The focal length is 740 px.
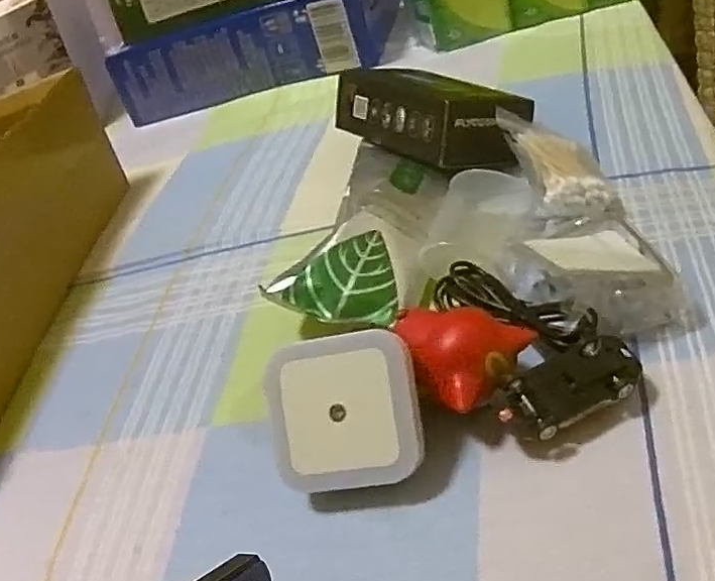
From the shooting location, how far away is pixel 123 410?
0.438 metres

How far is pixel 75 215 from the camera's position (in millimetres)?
594

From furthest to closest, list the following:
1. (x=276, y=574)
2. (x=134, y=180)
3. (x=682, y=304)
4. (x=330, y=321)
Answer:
(x=134, y=180)
(x=330, y=321)
(x=682, y=304)
(x=276, y=574)

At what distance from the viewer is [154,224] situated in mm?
613

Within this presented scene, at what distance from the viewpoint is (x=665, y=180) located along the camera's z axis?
0.455 metres

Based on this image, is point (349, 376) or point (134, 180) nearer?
point (349, 376)

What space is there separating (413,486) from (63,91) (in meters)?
0.461

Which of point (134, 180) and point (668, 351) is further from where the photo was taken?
point (134, 180)

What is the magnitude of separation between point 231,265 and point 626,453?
31.4 cm

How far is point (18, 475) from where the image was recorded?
42.3cm

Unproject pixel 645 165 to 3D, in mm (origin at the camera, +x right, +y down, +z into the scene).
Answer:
(188, -86, 472)

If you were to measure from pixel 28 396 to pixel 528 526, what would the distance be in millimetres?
357

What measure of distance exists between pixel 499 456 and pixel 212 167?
426 millimetres

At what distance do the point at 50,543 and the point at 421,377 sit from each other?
0.726ft

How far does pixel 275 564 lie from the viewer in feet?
1.037

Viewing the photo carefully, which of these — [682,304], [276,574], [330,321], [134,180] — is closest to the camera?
[276,574]

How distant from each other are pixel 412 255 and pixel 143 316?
203 mm

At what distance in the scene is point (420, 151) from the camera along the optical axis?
48.9cm

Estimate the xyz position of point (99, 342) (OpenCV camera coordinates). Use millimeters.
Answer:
(-181, 32, 505)

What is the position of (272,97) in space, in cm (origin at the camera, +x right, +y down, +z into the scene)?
(-8.9, -19.3, 74.0)

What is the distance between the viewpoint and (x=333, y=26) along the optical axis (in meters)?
0.705

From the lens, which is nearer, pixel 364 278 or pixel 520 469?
pixel 520 469

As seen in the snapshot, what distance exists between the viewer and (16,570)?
363mm
